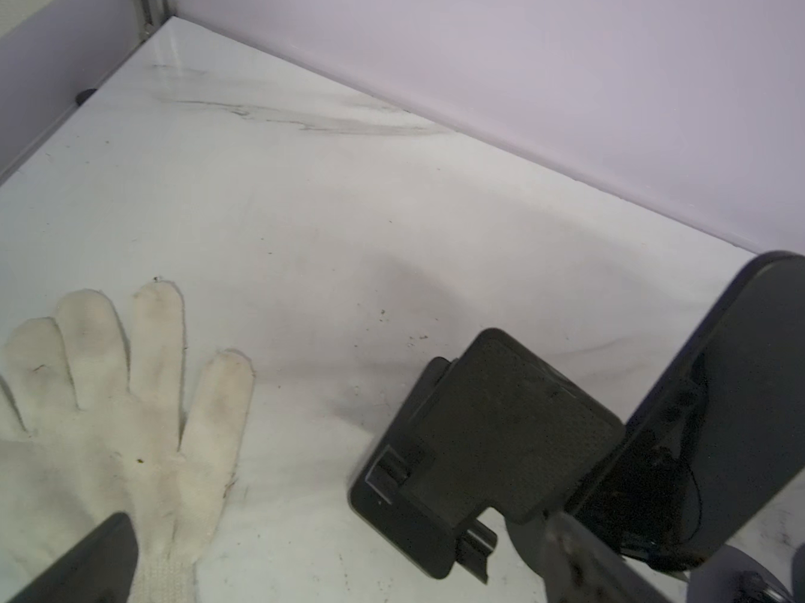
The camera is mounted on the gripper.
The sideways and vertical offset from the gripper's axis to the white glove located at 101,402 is 14.4 cm left and 6.6 cm down.
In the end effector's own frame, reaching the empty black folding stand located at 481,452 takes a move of 6.2 cm right, 5.1 cm down and 7.5 cm forward.
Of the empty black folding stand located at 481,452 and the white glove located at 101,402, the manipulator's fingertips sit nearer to the empty black folding stand.
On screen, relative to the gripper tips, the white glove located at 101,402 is higher.
